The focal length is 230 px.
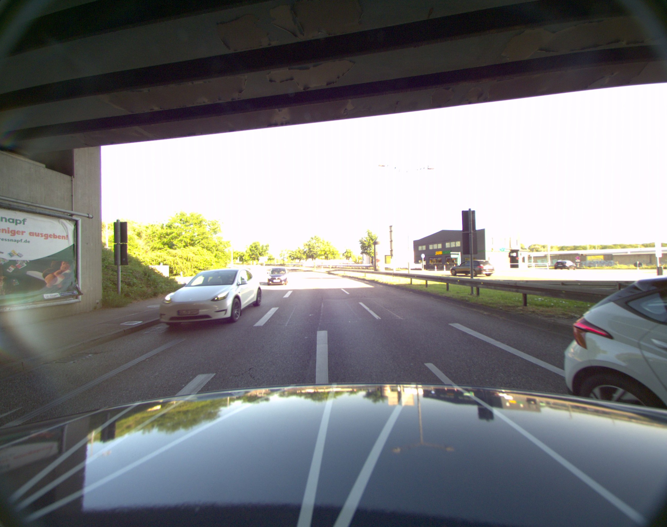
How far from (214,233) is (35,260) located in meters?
56.4

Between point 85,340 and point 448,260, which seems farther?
point 448,260

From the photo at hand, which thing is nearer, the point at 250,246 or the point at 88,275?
the point at 88,275

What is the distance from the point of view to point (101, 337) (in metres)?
5.64

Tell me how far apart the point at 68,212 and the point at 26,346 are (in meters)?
4.61

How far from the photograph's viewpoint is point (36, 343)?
5.21 metres

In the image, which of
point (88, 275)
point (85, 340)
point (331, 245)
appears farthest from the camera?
point (331, 245)

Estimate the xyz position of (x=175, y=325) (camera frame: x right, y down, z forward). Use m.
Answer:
(-4.16, 1.56, 6.14)

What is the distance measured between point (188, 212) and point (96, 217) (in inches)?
2210

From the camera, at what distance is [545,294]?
5.72 metres

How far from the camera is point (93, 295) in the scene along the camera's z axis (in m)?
8.15

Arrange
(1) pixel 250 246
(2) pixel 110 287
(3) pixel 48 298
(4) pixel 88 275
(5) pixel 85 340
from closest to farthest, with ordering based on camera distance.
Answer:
(5) pixel 85 340 < (3) pixel 48 298 < (4) pixel 88 275 < (2) pixel 110 287 < (1) pixel 250 246

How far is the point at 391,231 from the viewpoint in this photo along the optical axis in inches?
947

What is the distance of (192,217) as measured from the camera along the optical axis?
53.0m

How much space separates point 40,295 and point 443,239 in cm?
5325

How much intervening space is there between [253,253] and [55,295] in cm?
4948

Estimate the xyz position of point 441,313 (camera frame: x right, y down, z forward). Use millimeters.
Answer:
(3520, 1541, 7726)

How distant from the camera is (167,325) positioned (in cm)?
606

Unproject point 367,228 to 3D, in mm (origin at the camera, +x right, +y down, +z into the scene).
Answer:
(7815, -8990, 55758)

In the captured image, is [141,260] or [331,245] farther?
[331,245]

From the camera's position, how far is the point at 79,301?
7.66 m

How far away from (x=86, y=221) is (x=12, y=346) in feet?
13.2

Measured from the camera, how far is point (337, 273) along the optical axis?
38.8m
